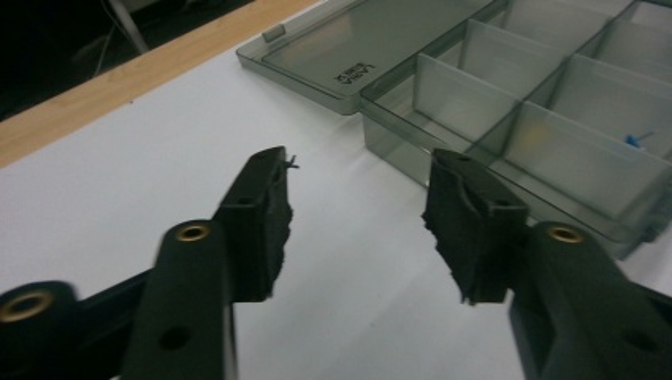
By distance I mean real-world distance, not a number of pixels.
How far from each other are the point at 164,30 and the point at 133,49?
0.236 m

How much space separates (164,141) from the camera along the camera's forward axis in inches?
9.26

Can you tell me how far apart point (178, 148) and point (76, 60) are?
5.925 feet

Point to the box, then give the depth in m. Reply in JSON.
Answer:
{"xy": [555, 119], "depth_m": 0.154}

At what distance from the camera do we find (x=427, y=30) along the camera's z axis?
0.286 meters

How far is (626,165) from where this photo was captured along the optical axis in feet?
0.467

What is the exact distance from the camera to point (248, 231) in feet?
0.262

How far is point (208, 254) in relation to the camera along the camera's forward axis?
0.227 feet

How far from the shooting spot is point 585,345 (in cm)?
5.1

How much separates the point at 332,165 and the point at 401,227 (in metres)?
0.058

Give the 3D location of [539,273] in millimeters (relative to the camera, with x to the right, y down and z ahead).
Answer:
(41, 17, 68)

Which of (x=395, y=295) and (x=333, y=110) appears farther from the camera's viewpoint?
(x=333, y=110)

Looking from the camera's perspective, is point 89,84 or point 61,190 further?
point 89,84

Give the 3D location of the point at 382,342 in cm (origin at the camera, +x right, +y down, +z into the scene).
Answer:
(2.0, 6.5, 14.5)

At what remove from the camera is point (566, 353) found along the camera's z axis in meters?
0.055

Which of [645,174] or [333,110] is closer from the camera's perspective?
[645,174]

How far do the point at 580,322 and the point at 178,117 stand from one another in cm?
25.9

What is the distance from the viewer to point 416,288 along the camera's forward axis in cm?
15.8
